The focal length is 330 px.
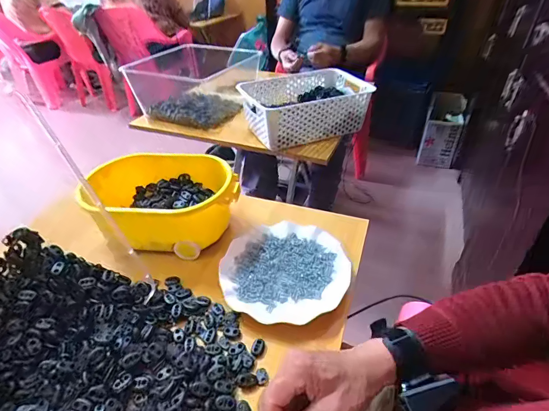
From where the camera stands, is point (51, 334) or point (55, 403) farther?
point (51, 334)

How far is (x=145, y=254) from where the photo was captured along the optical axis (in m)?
0.51

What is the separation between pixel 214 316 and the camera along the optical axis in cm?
44.0

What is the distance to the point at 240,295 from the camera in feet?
1.47

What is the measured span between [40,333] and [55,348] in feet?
0.10

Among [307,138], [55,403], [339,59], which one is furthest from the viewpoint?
[339,59]

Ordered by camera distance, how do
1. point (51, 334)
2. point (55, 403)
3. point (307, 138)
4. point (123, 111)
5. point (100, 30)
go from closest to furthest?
point (55, 403) < point (51, 334) < point (307, 138) < point (100, 30) < point (123, 111)

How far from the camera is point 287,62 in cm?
133.6

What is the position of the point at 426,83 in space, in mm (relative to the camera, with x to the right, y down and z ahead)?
(715, -573, 1562)

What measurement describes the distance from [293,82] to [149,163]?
0.50m

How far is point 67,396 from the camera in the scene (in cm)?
35.2

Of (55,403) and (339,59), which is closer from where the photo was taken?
(55,403)

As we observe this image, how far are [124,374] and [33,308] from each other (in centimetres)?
14.7

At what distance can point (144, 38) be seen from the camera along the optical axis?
6.293ft

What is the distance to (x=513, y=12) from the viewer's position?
4.760 feet

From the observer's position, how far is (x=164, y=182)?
1.992 feet

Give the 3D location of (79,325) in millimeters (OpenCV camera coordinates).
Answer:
(-239, 147, 406)

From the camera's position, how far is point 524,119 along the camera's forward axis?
0.69 m

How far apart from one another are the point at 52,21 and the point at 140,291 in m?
2.57

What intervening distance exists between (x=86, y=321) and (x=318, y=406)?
0.30 m

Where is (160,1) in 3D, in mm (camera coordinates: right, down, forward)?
(-650, -1164, 1894)

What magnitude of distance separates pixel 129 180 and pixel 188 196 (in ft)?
0.40

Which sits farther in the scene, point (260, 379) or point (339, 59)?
point (339, 59)
